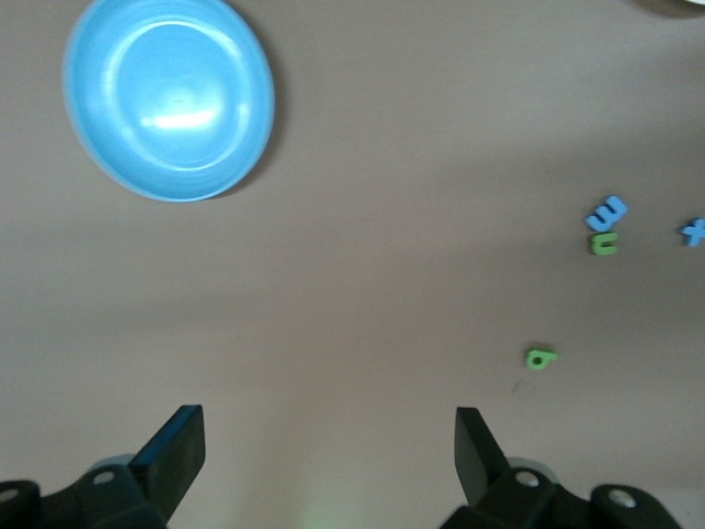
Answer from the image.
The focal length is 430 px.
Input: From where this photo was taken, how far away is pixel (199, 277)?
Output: 48.3 centimetres.
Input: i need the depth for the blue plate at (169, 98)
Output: 42.6 centimetres.
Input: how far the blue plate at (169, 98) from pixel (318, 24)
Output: 16.6 centimetres.
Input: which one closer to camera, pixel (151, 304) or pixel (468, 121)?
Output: Pixel (468, 121).
